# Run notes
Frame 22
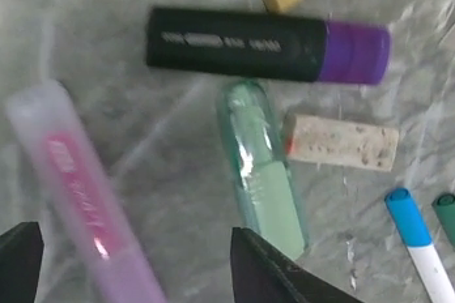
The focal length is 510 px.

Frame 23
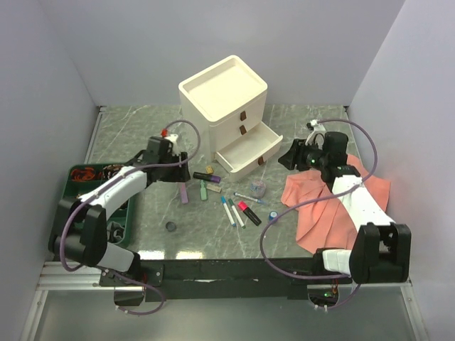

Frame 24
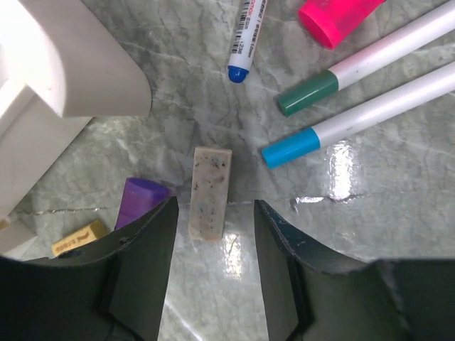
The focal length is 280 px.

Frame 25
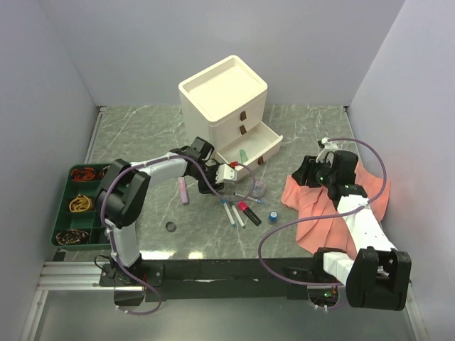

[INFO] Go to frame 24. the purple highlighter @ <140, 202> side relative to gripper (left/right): left
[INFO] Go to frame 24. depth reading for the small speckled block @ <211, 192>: 16cm
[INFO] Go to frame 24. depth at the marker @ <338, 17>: 13cm
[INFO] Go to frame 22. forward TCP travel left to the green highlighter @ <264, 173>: 6cm
